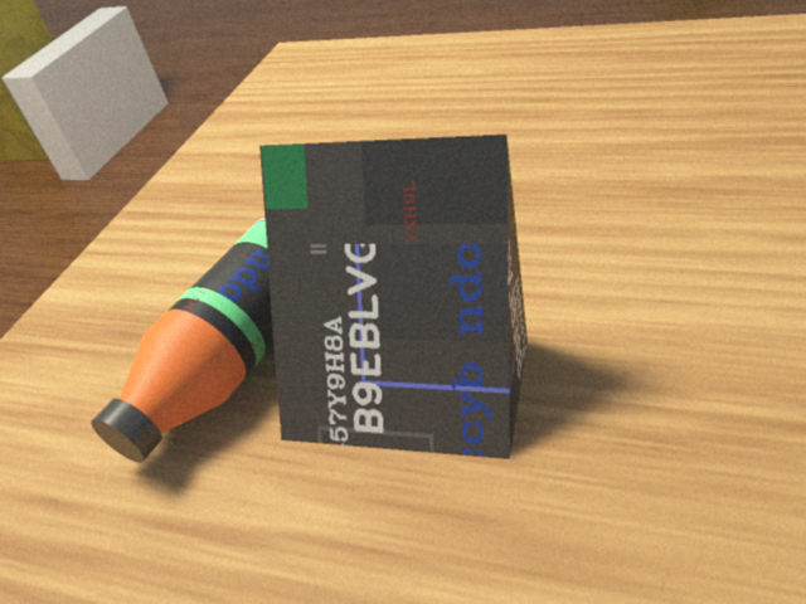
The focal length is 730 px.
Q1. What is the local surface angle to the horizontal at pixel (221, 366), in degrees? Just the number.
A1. 75

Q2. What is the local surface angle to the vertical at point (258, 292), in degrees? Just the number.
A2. 40

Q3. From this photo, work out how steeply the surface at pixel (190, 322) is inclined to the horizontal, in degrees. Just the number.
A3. 17

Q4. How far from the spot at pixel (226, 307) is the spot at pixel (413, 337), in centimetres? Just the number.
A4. 10.0

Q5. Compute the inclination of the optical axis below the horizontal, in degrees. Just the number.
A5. 41

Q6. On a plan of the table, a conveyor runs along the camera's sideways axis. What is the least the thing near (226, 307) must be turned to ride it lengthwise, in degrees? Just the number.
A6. 61

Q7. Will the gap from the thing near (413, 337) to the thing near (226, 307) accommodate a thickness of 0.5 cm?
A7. Yes

